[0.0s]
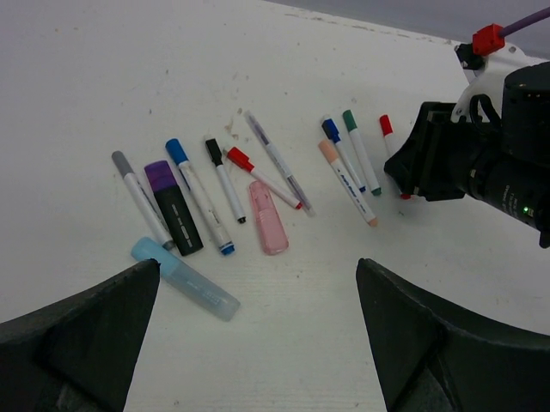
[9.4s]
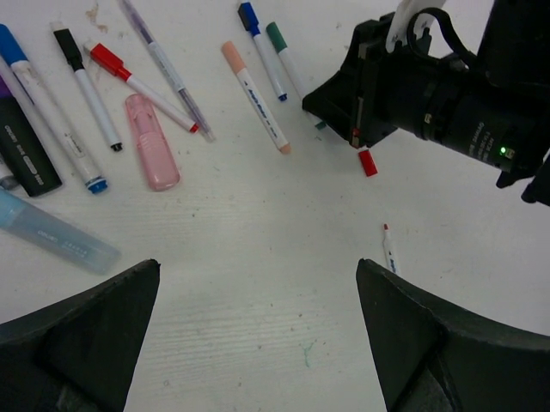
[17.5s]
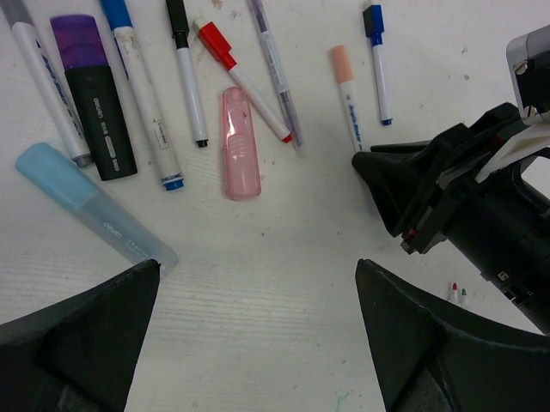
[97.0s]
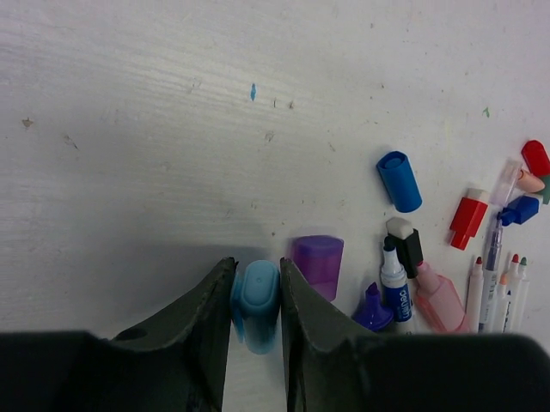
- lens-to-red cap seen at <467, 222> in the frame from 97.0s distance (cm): 21.6
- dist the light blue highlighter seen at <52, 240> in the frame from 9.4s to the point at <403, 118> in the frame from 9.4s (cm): 28.1
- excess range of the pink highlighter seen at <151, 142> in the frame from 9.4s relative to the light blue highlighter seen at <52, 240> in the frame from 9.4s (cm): 3.9
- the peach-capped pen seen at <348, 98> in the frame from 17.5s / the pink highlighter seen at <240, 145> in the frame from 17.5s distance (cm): 11.2
